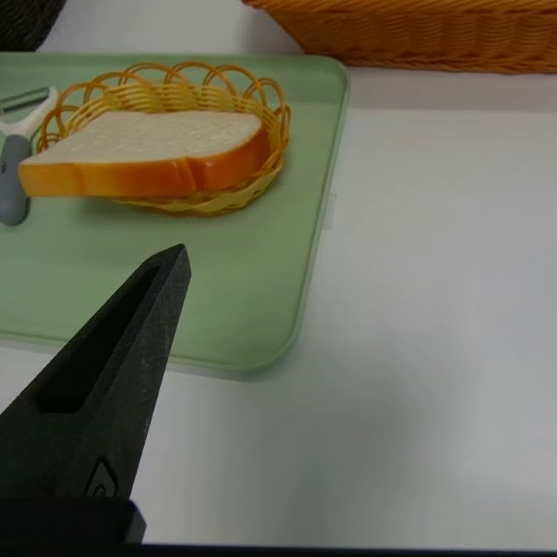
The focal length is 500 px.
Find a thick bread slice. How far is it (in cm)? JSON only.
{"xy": [175, 153], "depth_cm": 28.4}
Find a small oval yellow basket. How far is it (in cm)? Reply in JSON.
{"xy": [234, 95], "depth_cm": 35.8}
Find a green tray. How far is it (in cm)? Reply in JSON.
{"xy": [38, 271], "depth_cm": 36.1}
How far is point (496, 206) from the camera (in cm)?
33.9
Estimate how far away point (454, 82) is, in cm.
39.3
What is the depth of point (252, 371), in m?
0.31
